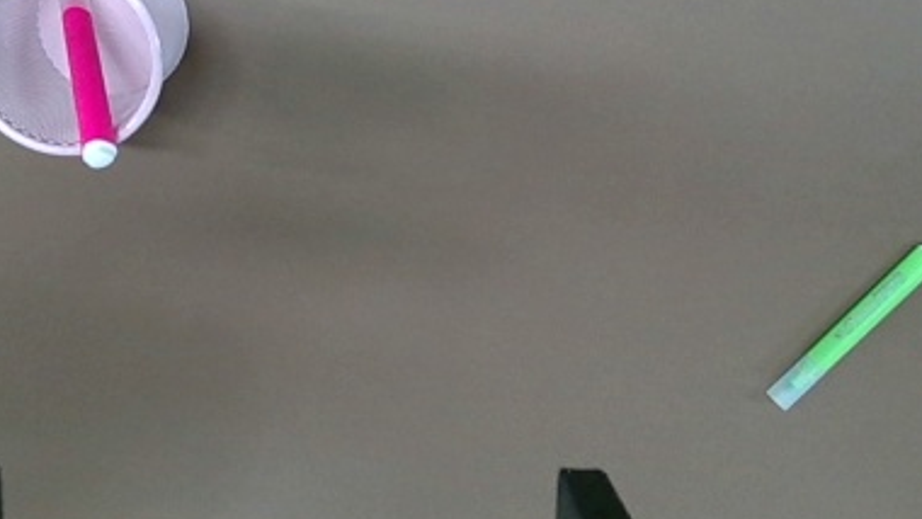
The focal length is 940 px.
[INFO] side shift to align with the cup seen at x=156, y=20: left: 3.1 in
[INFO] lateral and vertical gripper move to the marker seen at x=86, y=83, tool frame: left: 4.3 in, up: 2.4 in
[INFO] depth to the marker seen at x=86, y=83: 17.1 in
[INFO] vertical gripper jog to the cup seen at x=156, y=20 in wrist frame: up: 3.6 in
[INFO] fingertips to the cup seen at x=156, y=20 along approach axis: 11.4 in
